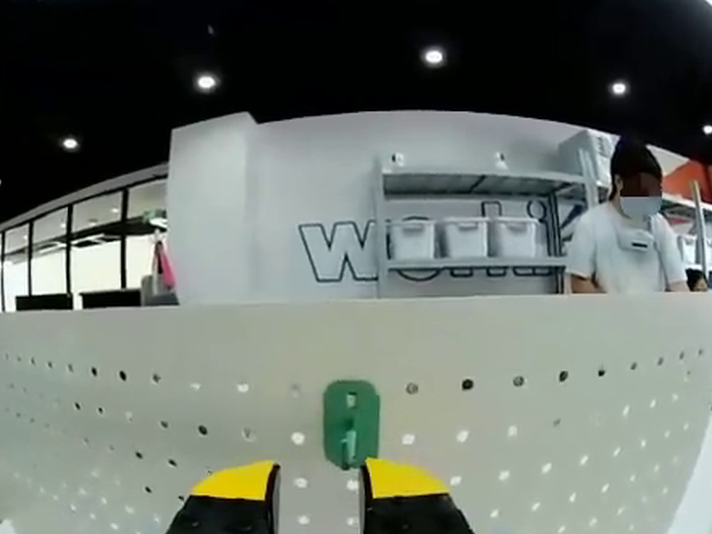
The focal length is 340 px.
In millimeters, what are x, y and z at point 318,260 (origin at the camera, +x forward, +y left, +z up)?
(2599, 282, 50)

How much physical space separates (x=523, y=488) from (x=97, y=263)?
4412 millimetres

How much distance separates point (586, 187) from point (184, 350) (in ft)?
8.228

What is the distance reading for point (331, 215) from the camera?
2.623 metres

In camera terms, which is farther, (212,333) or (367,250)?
(367,250)

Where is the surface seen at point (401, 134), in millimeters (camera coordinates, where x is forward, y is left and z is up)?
(2675, -390, 1100)

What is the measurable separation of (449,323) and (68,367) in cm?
23.0

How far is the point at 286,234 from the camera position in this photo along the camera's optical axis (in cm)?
262.5

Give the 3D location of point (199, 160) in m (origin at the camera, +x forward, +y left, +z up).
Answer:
(2.459, 1.231, 0.893)

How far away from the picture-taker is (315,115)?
8.906ft

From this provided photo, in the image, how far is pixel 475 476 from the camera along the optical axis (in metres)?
0.139

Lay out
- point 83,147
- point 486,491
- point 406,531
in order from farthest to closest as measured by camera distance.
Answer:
point 83,147 → point 486,491 → point 406,531

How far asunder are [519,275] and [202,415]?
269.8 centimetres

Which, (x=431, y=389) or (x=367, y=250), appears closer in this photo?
(x=431, y=389)

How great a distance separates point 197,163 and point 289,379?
2.766 meters

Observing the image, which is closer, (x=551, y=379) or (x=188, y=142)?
(x=551, y=379)

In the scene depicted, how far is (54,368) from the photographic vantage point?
6.14 inches

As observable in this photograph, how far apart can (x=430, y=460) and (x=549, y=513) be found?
93mm

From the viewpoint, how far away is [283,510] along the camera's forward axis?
143 mm

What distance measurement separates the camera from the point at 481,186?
228.4cm

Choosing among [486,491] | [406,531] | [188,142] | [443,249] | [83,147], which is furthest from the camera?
[83,147]

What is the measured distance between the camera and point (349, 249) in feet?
8.520

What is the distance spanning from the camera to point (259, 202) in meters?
2.633
